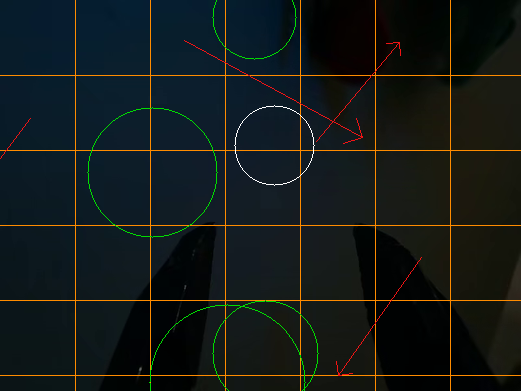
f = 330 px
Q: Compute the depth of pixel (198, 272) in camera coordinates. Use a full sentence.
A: The z-distance from the camera to pixel (198, 272) is 8.6 cm.
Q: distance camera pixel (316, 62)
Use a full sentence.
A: Relative to the camera, pixel (316, 62) sits at a depth of 16.4 cm.
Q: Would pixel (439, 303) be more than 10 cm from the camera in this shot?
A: No
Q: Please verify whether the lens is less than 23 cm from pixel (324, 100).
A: Yes
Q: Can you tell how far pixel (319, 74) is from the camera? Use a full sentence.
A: From the lens, pixel (319, 74) is about 16.8 cm away.
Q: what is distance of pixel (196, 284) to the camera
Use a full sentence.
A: Pixel (196, 284) is at a depth of 8.4 cm.
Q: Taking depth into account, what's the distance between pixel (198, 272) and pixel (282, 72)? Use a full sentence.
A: The segment joining pixel (198, 272) and pixel (282, 72) has a length of 10.9 cm.
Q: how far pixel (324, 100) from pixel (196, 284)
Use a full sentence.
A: The estimated distance from pixel (196, 284) to pixel (324, 100) is 12.8 cm.
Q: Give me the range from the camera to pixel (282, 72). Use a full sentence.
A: The distance between the lens and pixel (282, 72) is 15.6 cm.
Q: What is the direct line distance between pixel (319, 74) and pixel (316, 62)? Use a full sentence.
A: The distance of pixel (319, 74) from pixel (316, 62) is about 0.6 cm.
